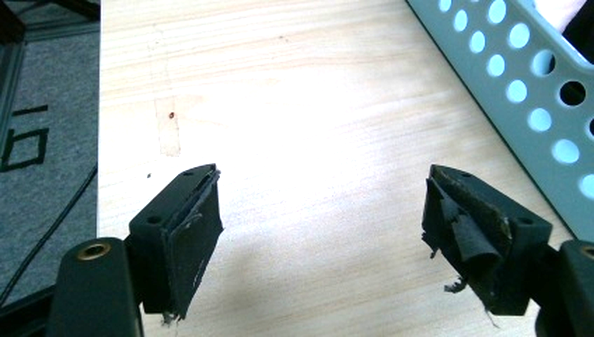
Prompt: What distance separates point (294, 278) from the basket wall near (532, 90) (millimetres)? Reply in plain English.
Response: My estimate is 120 millimetres.

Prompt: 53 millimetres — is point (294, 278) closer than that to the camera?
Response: no

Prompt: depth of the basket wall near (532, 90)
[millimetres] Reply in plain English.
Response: 120 millimetres, roughly.

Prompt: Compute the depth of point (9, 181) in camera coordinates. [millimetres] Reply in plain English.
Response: Estimated at 845 millimetres.

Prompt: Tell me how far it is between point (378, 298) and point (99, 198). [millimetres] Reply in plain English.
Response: Roughly 123 millimetres in a straight line.

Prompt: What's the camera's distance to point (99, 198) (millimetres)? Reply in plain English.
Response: Somewhere near 131 millimetres.

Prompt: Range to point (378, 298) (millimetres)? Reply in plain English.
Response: 115 millimetres.

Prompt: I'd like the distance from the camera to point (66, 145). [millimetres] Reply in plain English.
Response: It's about 895 millimetres away.

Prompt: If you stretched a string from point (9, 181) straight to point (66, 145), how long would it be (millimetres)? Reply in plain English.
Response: 169 millimetres or so.

